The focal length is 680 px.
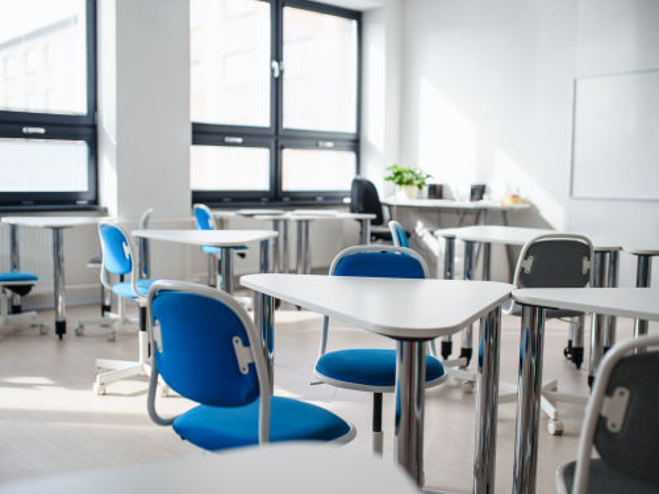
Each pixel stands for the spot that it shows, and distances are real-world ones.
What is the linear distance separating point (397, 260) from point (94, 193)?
13.3ft

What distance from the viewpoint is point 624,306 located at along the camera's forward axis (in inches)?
78.5

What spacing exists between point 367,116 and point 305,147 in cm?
97

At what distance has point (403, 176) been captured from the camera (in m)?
7.56

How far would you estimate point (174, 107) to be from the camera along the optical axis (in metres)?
6.14

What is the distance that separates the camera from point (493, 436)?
2.26 metres

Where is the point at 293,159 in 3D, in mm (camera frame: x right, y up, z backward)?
(-408, 1001, -7732)

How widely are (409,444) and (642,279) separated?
2.26 m

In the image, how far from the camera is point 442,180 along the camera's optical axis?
7778mm

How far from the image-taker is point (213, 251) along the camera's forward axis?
5779mm

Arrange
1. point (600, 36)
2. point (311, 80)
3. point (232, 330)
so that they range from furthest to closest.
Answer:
point (311, 80), point (600, 36), point (232, 330)

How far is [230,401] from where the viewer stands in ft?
5.43

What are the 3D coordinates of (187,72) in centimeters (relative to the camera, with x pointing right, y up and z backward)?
(-131, 161, -621)

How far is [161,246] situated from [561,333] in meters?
3.48

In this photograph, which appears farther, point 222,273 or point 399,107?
point 399,107

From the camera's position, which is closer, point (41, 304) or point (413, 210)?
point (41, 304)

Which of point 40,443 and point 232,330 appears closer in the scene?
point 232,330

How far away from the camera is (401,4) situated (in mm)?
8099

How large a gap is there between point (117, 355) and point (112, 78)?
8.74ft

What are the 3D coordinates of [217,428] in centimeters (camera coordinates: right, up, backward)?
(-29, -47, -173)

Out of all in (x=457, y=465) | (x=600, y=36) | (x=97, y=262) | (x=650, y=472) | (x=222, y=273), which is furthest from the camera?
(x=600, y=36)

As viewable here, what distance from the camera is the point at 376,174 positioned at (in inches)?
322

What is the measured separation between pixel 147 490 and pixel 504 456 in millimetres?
2312
